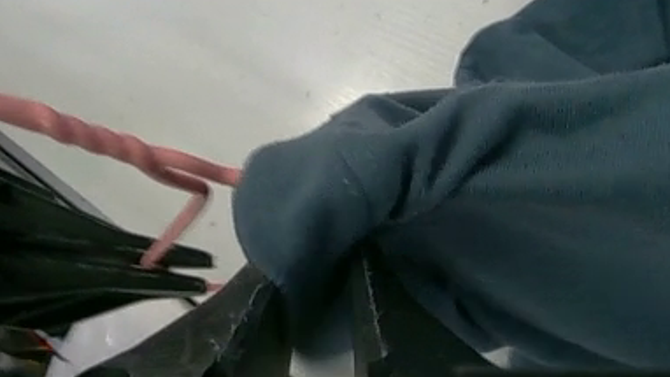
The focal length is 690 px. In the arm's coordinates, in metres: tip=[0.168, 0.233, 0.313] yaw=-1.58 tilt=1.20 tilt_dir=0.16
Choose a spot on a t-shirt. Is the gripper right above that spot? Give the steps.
T-shirt: pixel (616, 188)
Where the gripper would land: (321, 253)
Error right in the image ≈ 0.060 m
Error up in the image ≈ 0.012 m
Image right, in the arm's axes = (cos(yaw), sin(yaw)) = (cos(-1.58), sin(-1.58)) = (-0.009, -1.000)
Image up, in the arm's axes = (-sin(yaw), cos(yaw)) = (1.000, -0.009)
Move = error right × image right + error up × image up = 0.060 × (-0.009, -1.000) + 0.012 × (1.000, -0.009) = (0.011, -0.060) m
Target = tip + move = (0.168, 0.233) + (0.011, -0.060) = (0.179, 0.173) m
Distance to move = √(0.011² + (-0.060)²) = 0.061 m
Lined up (within 0.02 m)? 0.061 ≥ 0.02, so no
